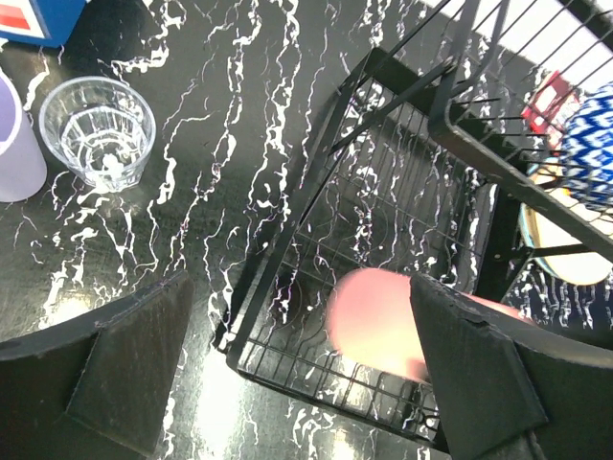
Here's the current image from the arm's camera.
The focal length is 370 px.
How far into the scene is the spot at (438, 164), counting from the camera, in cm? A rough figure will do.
The depth is 55 cm.
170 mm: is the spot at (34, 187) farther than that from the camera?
yep
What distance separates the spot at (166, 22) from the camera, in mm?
Approximately 426 mm.
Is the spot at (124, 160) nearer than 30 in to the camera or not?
yep
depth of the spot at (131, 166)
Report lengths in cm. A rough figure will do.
I'd say 35 cm.
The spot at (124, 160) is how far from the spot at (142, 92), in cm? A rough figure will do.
Best guess: 8 cm.
